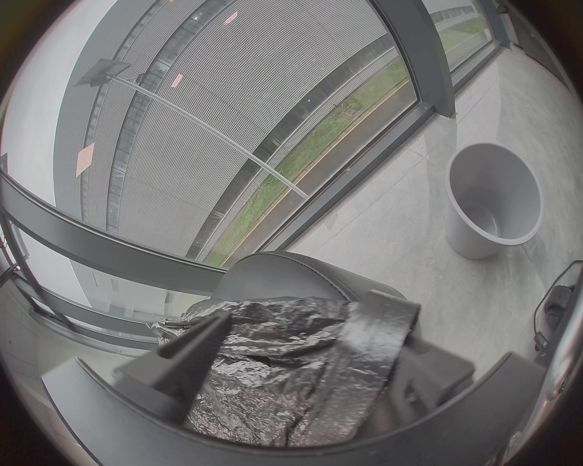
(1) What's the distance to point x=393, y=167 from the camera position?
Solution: 0.539 m
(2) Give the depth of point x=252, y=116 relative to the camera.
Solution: 0.417 m
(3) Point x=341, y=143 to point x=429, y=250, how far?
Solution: 0.505 m
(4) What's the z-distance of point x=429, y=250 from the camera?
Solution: 0.383 m
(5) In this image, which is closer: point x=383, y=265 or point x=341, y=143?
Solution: Point x=383, y=265
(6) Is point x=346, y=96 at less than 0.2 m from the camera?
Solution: No
